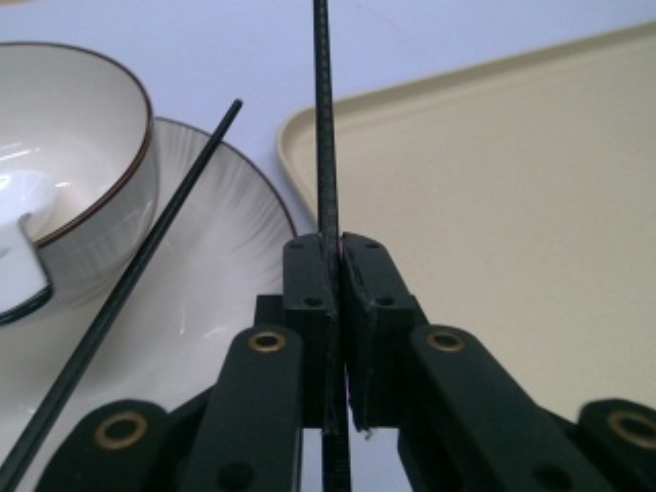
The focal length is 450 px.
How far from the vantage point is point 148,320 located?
0.171 metres

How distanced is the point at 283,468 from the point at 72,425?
135mm

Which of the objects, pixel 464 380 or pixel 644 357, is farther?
pixel 644 357

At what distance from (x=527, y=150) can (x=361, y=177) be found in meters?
0.100

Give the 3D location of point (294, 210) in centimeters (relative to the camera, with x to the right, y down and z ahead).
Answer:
(-1.7, -1.8, 22.0)

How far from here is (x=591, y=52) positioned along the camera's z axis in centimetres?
33.0

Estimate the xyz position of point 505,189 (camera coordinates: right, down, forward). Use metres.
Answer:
(0.092, -0.030, 0.242)

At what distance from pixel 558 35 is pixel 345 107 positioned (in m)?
0.200

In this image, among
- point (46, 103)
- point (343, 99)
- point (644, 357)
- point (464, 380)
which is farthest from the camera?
point (343, 99)

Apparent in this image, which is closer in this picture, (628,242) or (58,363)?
(58,363)

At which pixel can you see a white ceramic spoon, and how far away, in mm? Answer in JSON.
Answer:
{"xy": [5, 263], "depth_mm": 92}

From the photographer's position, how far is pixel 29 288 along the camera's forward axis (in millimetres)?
88

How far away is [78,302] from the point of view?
0.144m

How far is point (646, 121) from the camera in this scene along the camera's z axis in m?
0.291

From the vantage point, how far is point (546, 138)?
271mm

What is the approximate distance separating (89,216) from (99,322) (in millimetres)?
39

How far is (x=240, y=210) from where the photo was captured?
0.647 feet

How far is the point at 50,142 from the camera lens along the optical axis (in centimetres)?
17.8
